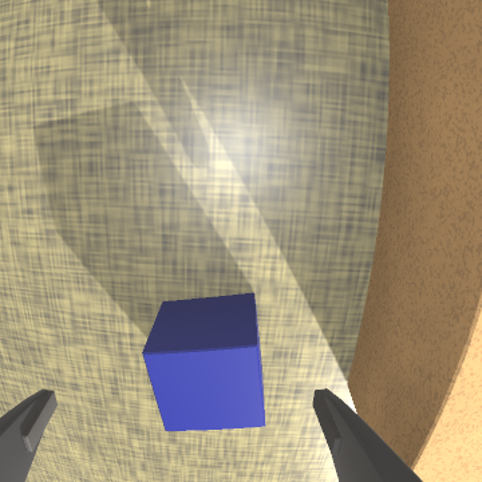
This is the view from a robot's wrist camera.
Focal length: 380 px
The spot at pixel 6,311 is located 0.107 m from the end effector's fingertips.
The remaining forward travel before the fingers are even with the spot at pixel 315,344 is 0.040 m.
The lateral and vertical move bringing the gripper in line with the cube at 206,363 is 0.009 m right and 0.015 m up.
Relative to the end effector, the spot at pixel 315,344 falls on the right.
